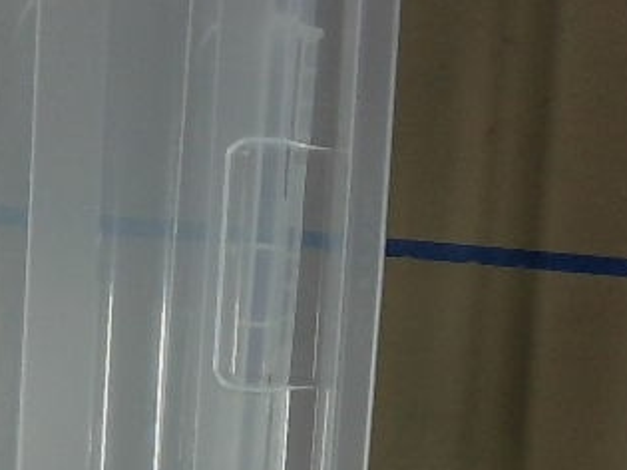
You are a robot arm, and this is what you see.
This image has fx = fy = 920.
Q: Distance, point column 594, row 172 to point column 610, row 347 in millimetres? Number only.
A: 95
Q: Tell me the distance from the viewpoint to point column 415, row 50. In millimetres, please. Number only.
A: 505
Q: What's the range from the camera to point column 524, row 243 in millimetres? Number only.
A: 509
